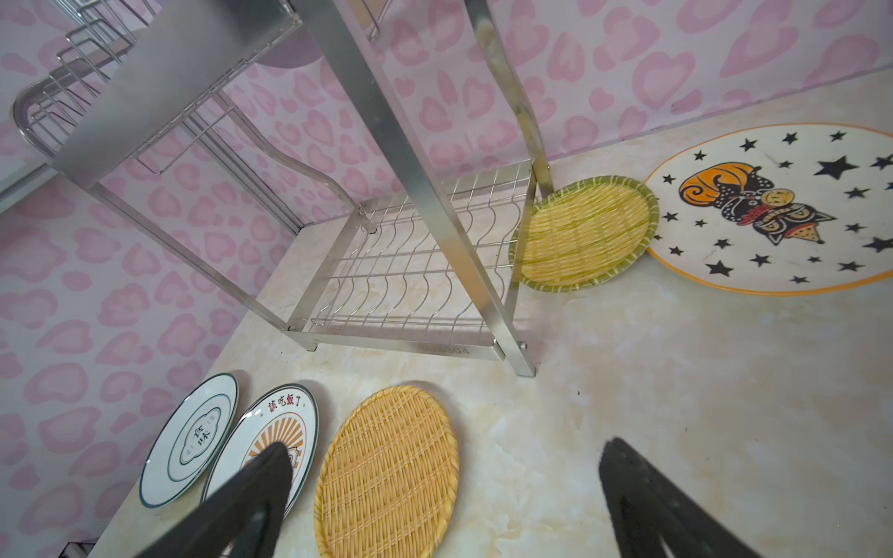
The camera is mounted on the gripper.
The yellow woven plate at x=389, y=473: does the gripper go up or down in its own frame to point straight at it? Down.
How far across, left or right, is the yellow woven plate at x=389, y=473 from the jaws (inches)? 2.4 in to the left.
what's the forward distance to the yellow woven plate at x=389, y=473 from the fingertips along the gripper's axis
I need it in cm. 15.6 cm.
